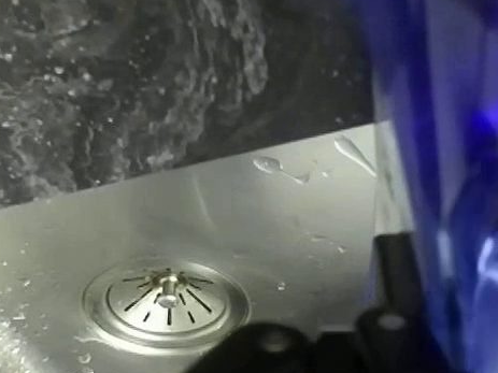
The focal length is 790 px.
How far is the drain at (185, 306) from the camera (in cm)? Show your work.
Actual size: about 11.1 cm
Opposite edges: (84, 306), (246, 306)
Size in the image = 246 - 84 = 162 px
Depth = focal length * actual size / size in the image = 790 * 11.1 / 162 = 54.1 cm
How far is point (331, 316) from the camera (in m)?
0.565
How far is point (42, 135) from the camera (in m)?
0.237
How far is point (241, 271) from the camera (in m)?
0.524
